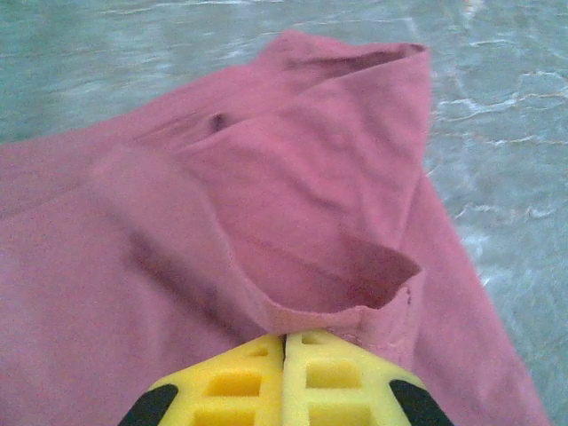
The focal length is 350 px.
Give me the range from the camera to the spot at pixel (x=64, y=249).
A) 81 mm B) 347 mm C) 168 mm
C
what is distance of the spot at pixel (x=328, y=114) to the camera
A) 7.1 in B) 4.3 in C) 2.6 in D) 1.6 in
A
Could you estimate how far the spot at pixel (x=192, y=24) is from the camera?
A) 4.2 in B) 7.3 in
B
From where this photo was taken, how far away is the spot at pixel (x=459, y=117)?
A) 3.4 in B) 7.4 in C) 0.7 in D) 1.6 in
B
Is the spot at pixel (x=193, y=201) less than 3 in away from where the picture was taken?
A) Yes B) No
B
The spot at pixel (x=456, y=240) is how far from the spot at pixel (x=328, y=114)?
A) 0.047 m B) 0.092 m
B
